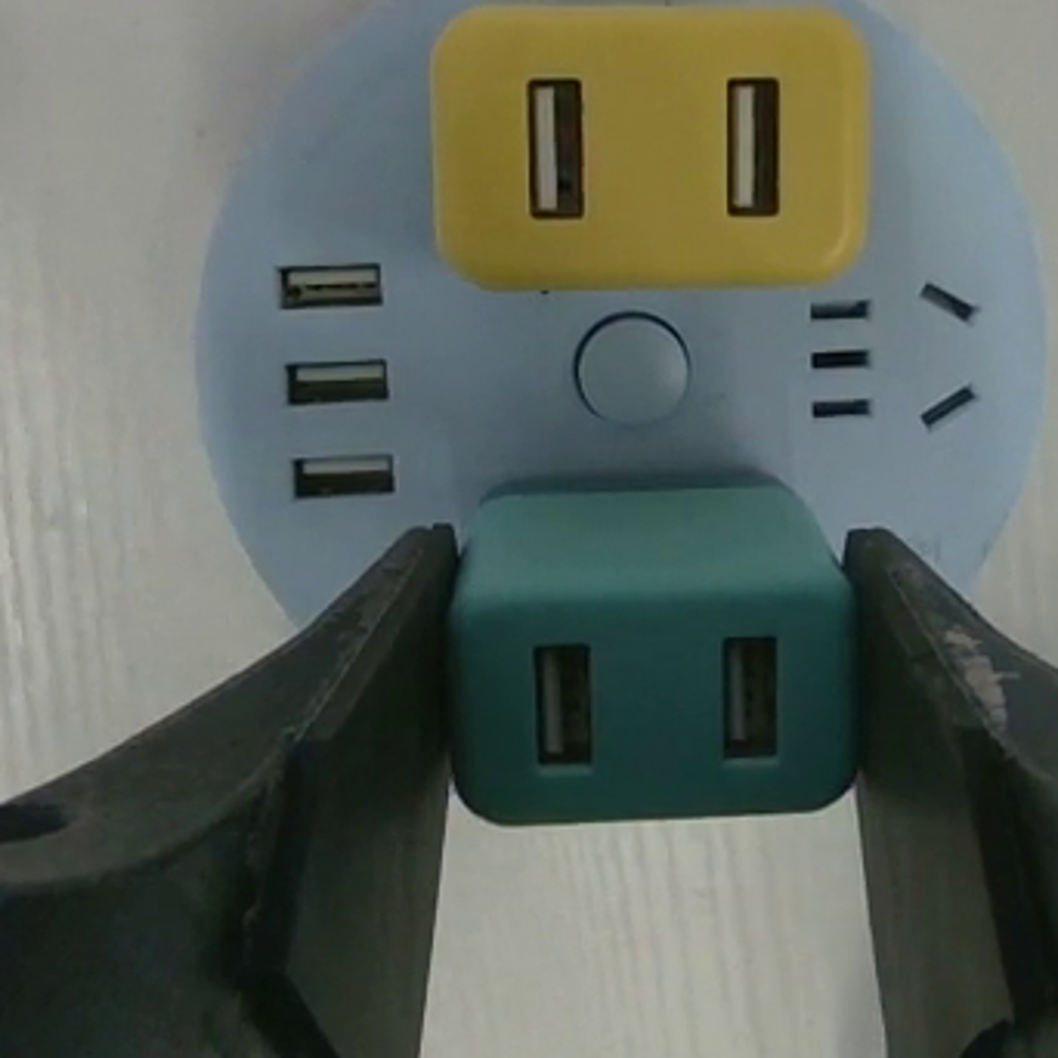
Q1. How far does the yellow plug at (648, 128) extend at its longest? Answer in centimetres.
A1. 4.4

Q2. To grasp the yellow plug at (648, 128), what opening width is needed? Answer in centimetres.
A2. 2.8

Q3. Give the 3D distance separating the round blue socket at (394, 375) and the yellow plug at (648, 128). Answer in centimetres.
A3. 4.8

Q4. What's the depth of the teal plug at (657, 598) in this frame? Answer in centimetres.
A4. 12.3

